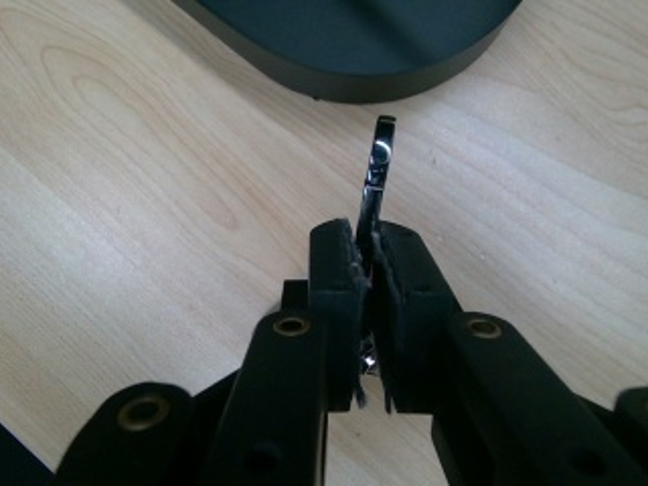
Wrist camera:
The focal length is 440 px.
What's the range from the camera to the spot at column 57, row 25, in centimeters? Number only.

20.4

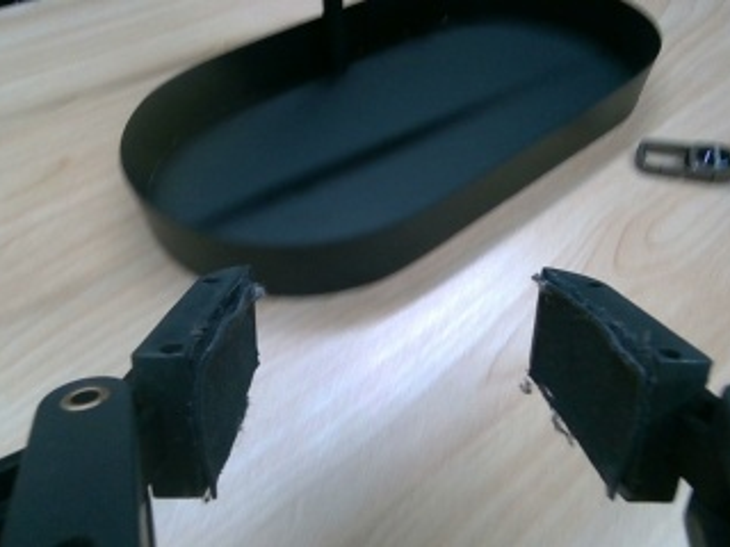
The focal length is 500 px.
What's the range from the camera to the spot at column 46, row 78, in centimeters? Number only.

30.0

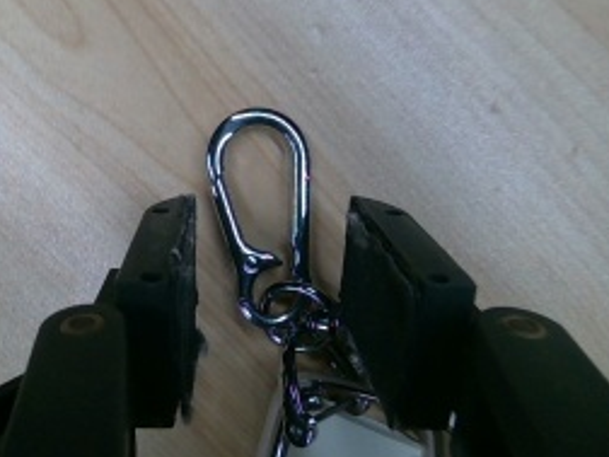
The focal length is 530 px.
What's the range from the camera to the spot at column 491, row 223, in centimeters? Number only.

12.2

